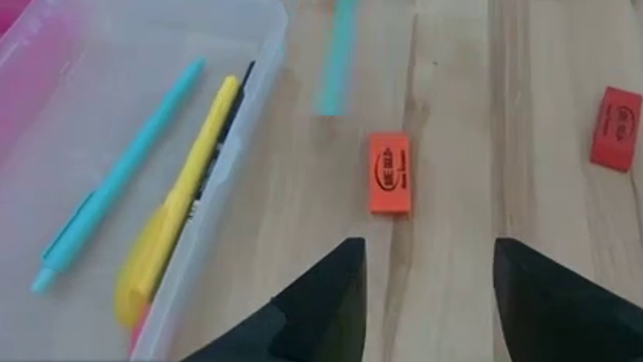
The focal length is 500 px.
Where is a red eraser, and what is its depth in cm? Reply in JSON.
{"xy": [614, 130], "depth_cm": 25.9}
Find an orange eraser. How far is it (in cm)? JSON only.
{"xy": [386, 174], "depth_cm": 24.3}
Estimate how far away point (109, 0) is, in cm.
28.3
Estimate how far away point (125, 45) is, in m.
0.292
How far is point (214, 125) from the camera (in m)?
0.253
